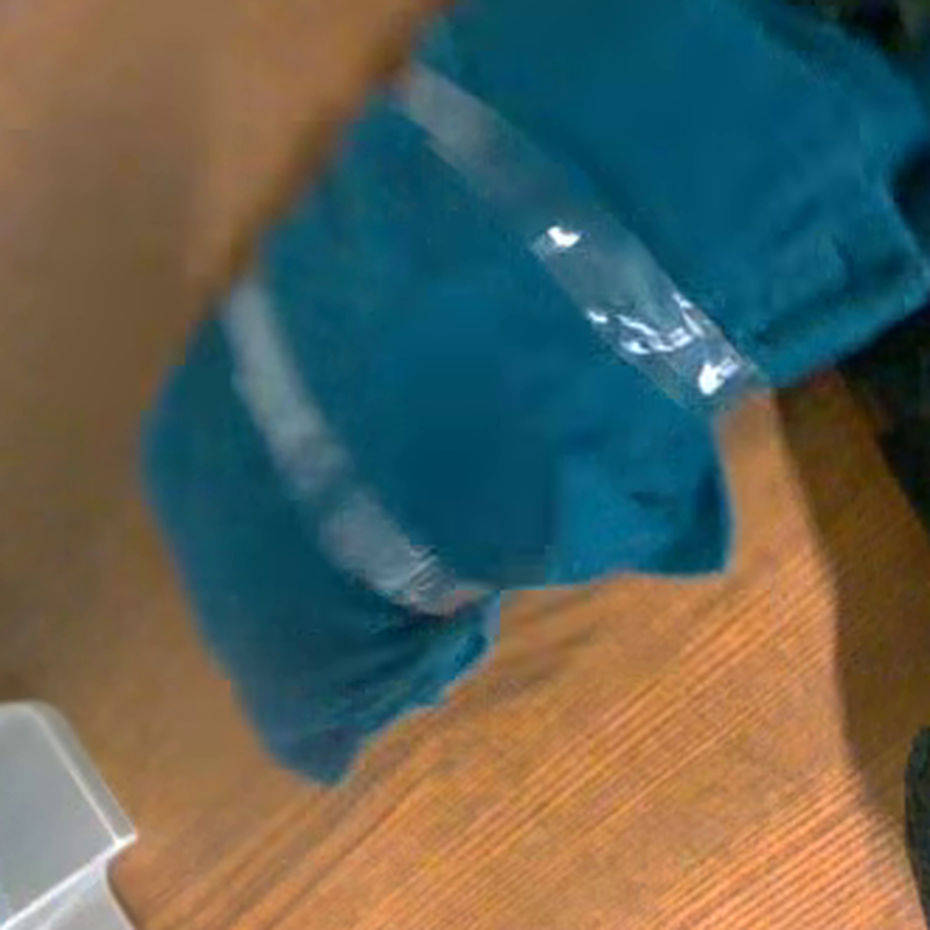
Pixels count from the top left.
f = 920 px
### Is the gripper lined up with the folded teal garment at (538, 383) to within 13 mm?
no

### Question for the scene: gripper goes 200 mm ahead in its facing direction — is the folded teal garment still beyond it?
no

